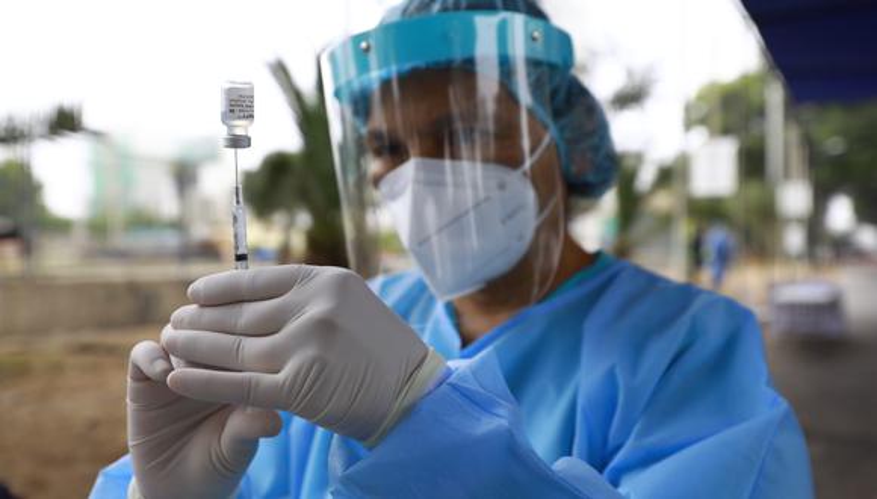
The camera sees the white n95 mask at a depth of 75.3cm.
The vaccine vial @ column 238, row 114 and the white latex glove @ column 301, row 350 sit about 13.4cm from each other.
Relative to the camera, the vaccine vial sits at a depth of 51.8cm.
With the syringe barrel @ column 239, row 230 set to zero depth, the face shield @ column 451, row 150 sits at 17.6cm.
Along the camera's viewing axis, the spot at column 644, row 360 is 71.0cm out.
